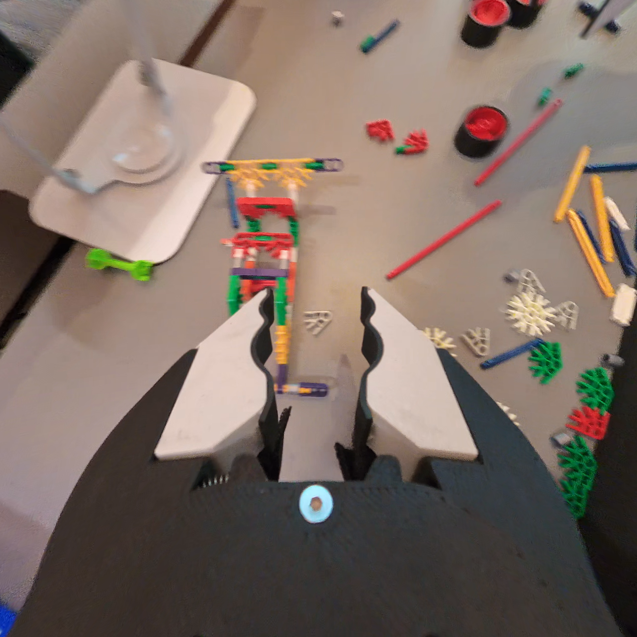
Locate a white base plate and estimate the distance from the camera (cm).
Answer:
(193, 193), 26.9 cm

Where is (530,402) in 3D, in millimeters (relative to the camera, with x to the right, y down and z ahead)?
(175, 69, 220)

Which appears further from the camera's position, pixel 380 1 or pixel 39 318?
pixel 380 1

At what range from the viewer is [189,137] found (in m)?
0.283

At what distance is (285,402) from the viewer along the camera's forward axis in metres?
0.228

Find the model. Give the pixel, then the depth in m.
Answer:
(267, 241), 0.218 m

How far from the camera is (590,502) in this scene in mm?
198

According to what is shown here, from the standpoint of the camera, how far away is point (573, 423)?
8.46 inches

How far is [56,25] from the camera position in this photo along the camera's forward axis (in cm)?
169.2

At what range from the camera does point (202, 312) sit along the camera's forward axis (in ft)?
0.811

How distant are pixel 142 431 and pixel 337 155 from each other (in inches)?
11.59

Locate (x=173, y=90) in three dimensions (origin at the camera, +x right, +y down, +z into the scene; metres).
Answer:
(-0.161, -0.253, 0.296)

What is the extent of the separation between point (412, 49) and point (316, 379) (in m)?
0.377

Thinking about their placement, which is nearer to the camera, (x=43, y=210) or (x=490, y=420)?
(x=490, y=420)

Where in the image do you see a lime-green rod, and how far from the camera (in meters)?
(118, 264), 0.248 meters

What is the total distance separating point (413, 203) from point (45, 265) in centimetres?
37.1

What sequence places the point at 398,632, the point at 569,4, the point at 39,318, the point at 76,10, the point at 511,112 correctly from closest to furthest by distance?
1. the point at 398,632
2. the point at 39,318
3. the point at 511,112
4. the point at 569,4
5. the point at 76,10

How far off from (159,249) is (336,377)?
20.7 centimetres

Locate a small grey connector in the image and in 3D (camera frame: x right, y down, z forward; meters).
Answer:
(318,321), at (0.000, 0.003, 0.238)

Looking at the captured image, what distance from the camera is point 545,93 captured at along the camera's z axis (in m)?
0.273

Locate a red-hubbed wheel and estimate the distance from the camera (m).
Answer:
[480,131], 0.257 m

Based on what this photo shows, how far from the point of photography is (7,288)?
0.259 meters
